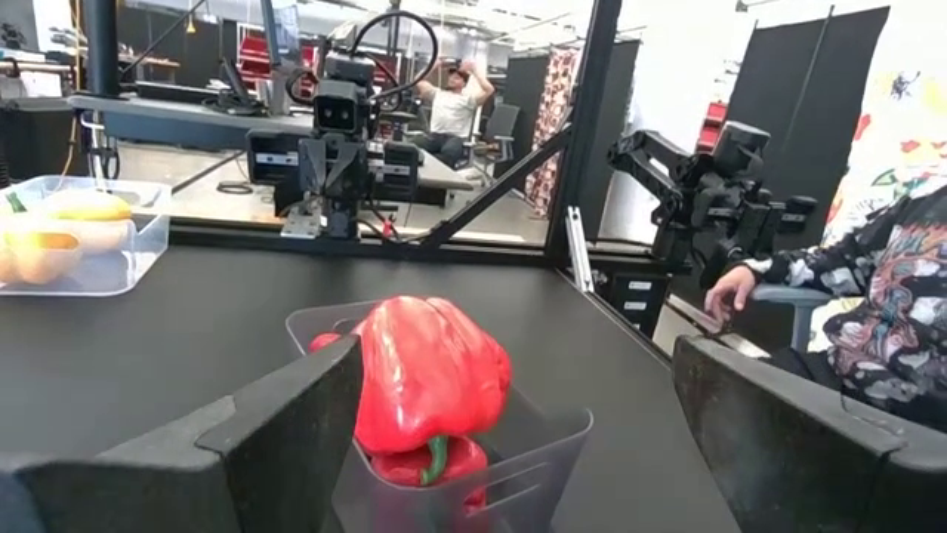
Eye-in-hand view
lens-to-red pepper located at (435, 385) distance: 22.9 centimetres
left or right from the gripper to the red pepper located at (435, 385): left
